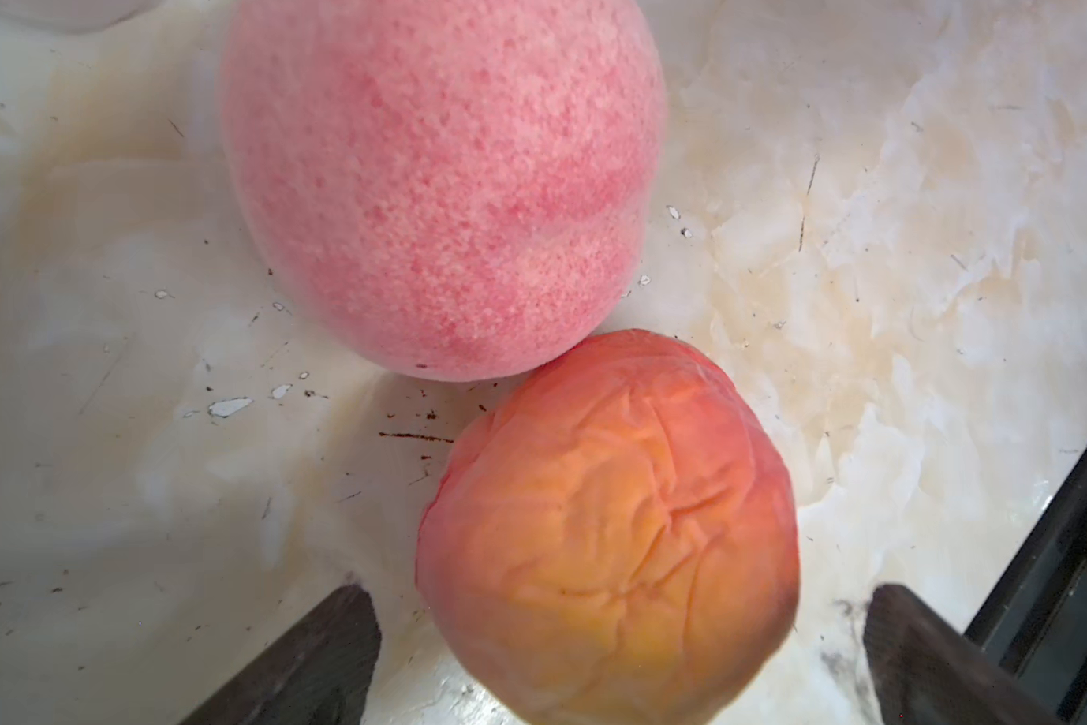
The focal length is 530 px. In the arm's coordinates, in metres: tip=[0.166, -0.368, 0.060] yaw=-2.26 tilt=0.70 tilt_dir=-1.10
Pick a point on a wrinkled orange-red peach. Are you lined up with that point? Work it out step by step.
Wrinkled orange-red peach: pixel (614, 544)
Where the gripper would land, going straight down: (613, 620)
Error right in the image: about -0.005 m
Error up in the image: about 0.015 m
Image right, in the arm's axes = (cos(yaw), sin(yaw)) = (cos(-2.26), sin(-2.26)) = (-0.636, -0.772)
Image up, in the arm's axes = (-sin(yaw), cos(yaw)) = (0.772, -0.636)
Move = error right * image right + error up * image up = -0.005 * (-0.636, -0.772) + 0.015 * (0.772, -0.636) = (0.015, -0.006) m
Target = tip + move = (0.166, -0.368) + (0.015, -0.006) = (0.181, -0.374) m
Length of the move = sqrt(0.015^2 + (-0.006)^2) = 0.016 m
Lined up (within 0.02 m)? 0.016 < 0.02, so yes
